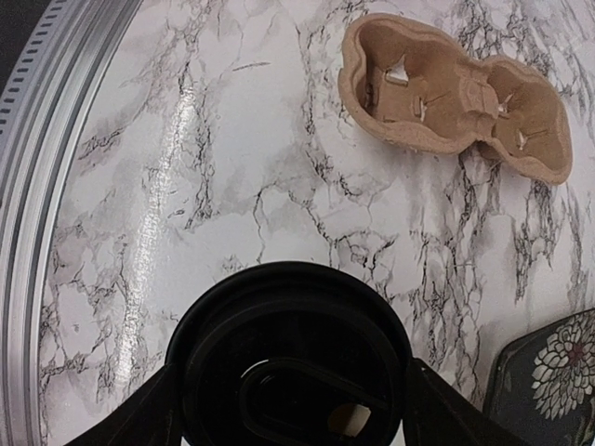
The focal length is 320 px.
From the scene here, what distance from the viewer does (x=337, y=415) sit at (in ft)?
0.29

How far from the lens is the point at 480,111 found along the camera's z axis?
190mm

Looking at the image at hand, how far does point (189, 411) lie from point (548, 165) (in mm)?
293

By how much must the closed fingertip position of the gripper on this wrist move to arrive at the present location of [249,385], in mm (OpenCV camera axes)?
(-13, -2, -5)

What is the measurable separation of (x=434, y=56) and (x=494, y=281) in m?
0.19

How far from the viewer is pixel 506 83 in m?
0.21

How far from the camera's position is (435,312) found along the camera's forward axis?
0.22 metres

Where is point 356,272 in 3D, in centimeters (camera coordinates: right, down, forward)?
(4.6, 3.6, 21.6)

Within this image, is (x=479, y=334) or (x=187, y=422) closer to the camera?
(x=187, y=422)

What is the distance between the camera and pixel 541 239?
0.760 feet

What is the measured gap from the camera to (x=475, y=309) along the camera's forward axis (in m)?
0.22

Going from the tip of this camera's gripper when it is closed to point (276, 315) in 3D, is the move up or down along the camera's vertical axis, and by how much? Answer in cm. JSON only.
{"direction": "up", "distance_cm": 2.4}

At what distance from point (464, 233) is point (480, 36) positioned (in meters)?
0.21

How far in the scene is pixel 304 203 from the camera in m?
0.22

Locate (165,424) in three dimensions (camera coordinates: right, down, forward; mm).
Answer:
(-37, 61, 78)

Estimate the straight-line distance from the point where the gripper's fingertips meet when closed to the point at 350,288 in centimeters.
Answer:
3.6

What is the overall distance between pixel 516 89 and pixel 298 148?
200mm

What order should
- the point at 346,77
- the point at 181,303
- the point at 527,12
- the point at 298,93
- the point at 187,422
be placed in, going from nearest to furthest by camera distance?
1. the point at 187,422
2. the point at 346,77
3. the point at 181,303
4. the point at 298,93
5. the point at 527,12

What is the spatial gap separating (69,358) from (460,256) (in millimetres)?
315

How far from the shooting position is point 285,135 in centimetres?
22.2

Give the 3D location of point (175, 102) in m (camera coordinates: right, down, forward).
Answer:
(-0.086, -0.089, 0.219)

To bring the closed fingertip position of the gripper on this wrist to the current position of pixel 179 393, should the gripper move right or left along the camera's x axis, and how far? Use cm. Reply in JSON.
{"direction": "left", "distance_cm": 3.7}

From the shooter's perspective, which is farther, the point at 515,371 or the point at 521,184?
the point at 521,184

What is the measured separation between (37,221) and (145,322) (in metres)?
0.12

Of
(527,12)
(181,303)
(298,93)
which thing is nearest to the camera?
(181,303)

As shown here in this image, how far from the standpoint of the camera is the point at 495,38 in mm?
251
